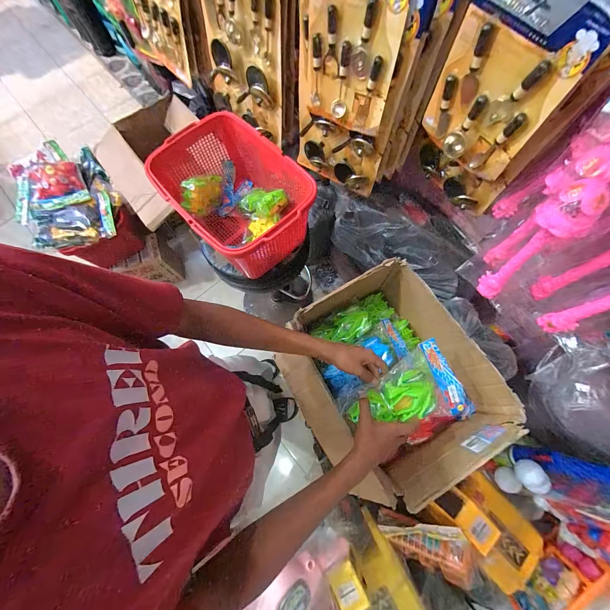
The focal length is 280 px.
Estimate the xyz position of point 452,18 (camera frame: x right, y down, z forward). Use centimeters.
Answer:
(28.0, -54.4, 52.4)

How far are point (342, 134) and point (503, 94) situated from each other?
384mm

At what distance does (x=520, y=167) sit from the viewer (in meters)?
0.612

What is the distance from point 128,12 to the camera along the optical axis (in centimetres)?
104.7

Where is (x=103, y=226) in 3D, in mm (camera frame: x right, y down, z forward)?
(-760, -297, 1043)

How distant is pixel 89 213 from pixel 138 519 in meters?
1.197

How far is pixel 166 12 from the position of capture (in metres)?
0.831

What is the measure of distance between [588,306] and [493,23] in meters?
0.515

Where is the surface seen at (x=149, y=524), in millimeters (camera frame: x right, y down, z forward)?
(-111, 157, 197)

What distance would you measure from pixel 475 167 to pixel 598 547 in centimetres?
97.3

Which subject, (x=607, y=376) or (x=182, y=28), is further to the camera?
(x=182, y=28)

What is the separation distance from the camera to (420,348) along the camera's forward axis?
56.3 cm

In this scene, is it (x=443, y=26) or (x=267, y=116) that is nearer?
(x=443, y=26)

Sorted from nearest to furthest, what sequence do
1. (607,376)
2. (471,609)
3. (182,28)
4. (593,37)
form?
(593,37), (607,376), (182,28), (471,609)

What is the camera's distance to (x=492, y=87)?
480 millimetres

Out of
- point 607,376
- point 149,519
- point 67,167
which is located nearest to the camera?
point 149,519

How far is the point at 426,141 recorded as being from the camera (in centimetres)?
76.9

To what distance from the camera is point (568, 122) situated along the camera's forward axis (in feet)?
1.670

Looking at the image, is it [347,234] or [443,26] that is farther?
[347,234]

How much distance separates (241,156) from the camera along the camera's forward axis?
2.734 feet

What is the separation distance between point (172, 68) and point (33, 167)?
2.151ft

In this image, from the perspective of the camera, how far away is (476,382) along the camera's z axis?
2.063 ft

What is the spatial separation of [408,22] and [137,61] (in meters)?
2.048
